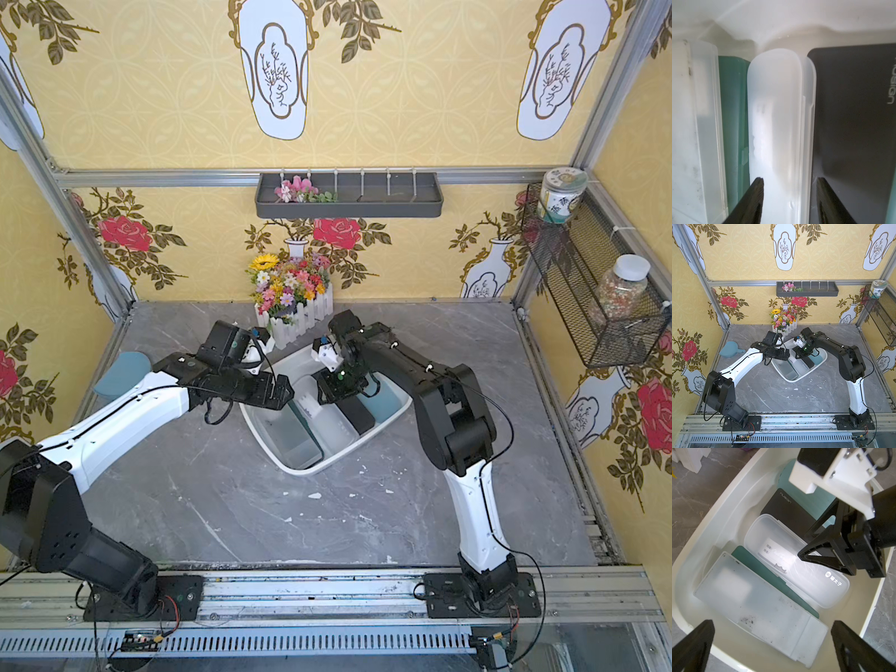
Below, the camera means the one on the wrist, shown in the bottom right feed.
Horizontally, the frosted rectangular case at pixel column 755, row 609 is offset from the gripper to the left.
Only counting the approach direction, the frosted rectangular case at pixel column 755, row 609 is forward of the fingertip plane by 71 millimeters.
